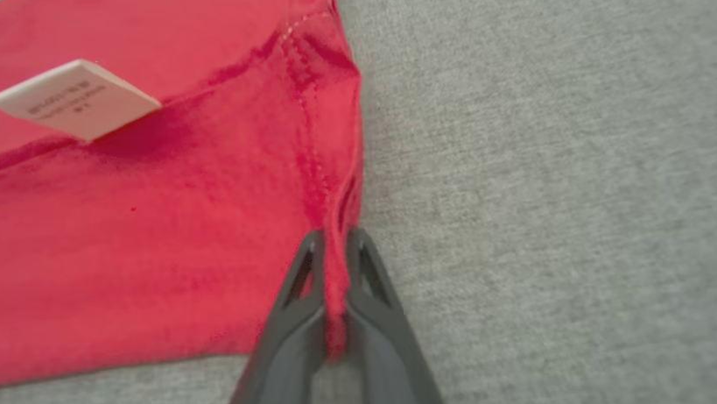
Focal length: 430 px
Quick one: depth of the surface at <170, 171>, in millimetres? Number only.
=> 125
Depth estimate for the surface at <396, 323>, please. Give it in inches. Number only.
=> 2.9
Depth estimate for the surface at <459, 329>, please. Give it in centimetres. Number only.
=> 9.2
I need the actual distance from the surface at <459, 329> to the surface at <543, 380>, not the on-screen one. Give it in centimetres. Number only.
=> 1.8
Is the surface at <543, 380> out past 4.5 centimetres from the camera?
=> yes
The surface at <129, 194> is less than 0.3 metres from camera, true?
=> yes
